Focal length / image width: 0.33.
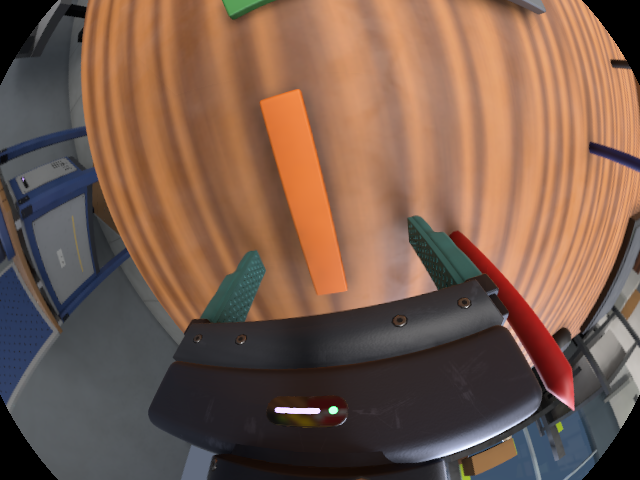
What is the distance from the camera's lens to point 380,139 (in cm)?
13.0

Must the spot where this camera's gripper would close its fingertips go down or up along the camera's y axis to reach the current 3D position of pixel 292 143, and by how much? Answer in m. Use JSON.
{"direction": "up", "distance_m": 0.066}

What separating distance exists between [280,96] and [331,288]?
0.495ft

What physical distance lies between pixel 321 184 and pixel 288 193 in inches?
0.92

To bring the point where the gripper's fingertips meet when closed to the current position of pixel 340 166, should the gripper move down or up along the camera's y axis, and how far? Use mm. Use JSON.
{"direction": "up", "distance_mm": 55}

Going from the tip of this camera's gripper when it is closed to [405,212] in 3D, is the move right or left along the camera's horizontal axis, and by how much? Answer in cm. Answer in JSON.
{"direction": "right", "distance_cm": 5.6}

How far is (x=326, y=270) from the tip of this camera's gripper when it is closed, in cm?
2.7

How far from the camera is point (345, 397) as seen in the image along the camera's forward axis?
3.8 centimetres

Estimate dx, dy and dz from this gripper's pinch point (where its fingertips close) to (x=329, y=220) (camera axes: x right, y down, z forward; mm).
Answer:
(-2, -18, -2)

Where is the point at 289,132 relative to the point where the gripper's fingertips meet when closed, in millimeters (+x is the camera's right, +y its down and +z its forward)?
(-28, -72, -29)

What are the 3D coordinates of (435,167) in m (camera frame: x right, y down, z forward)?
(0.085, -0.053, 0.135)

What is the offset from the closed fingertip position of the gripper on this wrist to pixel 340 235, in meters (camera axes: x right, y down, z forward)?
(0.007, -0.008, 0.013)

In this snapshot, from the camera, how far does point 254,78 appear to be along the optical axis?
11.3 cm

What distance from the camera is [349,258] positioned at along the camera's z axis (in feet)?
0.57

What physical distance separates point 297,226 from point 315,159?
0.162 ft

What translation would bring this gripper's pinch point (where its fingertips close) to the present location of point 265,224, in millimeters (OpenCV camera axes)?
(-51, -16, 11)

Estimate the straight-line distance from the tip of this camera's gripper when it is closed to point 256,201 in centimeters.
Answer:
6.6

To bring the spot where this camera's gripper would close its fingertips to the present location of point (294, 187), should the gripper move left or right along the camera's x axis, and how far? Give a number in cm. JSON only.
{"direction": "left", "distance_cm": 2.6}

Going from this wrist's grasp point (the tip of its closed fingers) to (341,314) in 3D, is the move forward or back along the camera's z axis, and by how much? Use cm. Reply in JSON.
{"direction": "back", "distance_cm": 8.9}

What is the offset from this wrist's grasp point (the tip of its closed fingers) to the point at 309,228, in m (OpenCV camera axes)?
(-0.016, -0.012, 0.001)
